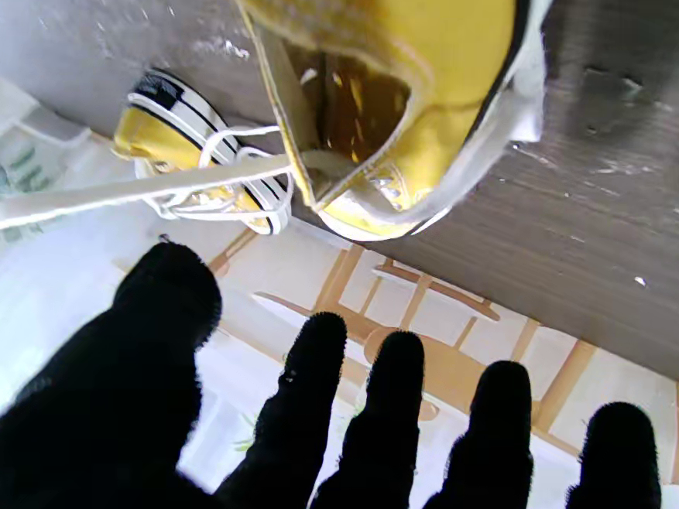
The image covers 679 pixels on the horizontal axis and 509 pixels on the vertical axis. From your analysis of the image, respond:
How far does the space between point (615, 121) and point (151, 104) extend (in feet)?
0.888

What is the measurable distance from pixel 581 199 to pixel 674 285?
80mm

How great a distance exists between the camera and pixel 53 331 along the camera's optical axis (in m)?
0.566

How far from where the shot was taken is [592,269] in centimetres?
24.1

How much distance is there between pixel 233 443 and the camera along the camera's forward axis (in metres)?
0.444

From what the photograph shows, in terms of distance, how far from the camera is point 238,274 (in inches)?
20.73

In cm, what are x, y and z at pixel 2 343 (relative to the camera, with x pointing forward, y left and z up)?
(58.0, 45.9, -12.2)

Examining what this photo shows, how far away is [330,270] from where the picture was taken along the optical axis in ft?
1.619

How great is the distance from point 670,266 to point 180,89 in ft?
0.992

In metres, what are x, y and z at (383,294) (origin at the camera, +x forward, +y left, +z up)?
(0.462, -0.049, -0.044)

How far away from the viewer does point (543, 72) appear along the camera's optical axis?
12.9 cm

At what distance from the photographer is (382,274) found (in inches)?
18.57

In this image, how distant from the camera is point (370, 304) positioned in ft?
1.515

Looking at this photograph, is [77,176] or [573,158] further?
[77,176]

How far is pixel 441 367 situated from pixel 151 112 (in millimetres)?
334

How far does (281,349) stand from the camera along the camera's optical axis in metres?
0.471

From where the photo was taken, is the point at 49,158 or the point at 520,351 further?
the point at 49,158

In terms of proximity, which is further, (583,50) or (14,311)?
(14,311)

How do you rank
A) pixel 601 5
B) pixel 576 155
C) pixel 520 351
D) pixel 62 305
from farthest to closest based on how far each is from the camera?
pixel 62 305
pixel 520 351
pixel 576 155
pixel 601 5

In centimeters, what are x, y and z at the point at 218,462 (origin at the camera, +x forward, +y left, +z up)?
(44.2, 12.7, -22.0)

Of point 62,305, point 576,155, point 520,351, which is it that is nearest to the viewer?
point 576,155

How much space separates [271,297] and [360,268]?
0.111 metres
